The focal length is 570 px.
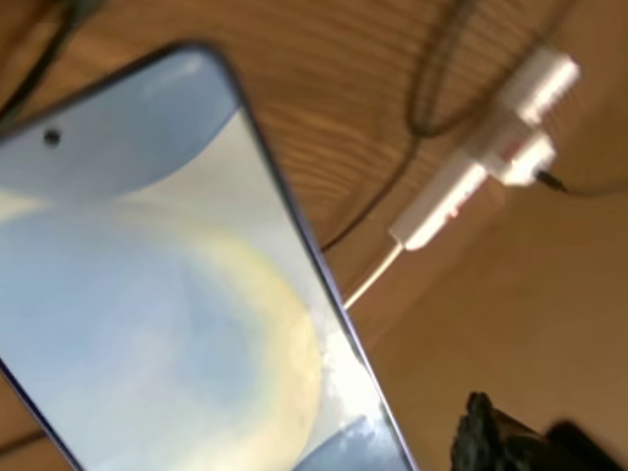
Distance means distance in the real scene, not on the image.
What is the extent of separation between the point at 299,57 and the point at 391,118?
132mm

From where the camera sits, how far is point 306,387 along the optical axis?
140 millimetres

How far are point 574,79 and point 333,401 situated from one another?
59.4 centimetres

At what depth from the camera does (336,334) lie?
13.8cm

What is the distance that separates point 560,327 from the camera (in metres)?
0.863

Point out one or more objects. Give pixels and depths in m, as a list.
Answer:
- screen [153, 297]: 0.121 m

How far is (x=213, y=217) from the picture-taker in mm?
118

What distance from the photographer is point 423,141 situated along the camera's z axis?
45.5 cm

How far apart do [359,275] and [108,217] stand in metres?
0.500

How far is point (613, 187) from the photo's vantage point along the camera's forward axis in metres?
0.835

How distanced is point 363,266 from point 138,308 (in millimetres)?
474

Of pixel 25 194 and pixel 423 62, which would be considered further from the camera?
pixel 423 62

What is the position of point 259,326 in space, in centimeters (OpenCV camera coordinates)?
(-1.3, 2.1, 13.0)

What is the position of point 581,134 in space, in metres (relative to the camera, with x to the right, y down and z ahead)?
(0.363, -0.140, 0.850)

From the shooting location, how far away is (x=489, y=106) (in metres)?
0.505

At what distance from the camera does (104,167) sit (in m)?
0.108

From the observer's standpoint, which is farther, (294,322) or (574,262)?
(574,262)

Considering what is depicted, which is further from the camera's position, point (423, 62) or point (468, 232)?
point (468, 232)
